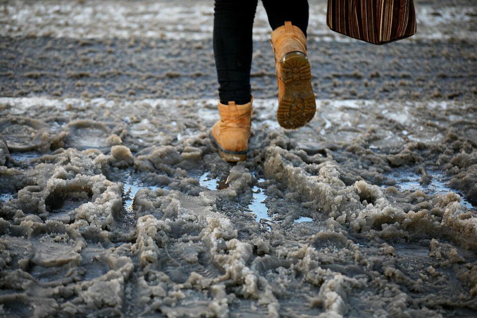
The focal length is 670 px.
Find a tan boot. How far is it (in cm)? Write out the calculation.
Position in the image: (293, 77)
Edges: (287, 21), (297, 127)
Size in the image = √((297 - 287)² + (127 - 21)²) = 106 px
Actual size ≈ 28.0 cm
Depth = focal length · actual size / size in the image = 670 · 28.0 / 106 = 177.0 cm
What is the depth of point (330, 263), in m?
1.535
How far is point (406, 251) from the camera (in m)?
1.599
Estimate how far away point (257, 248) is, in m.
1.566
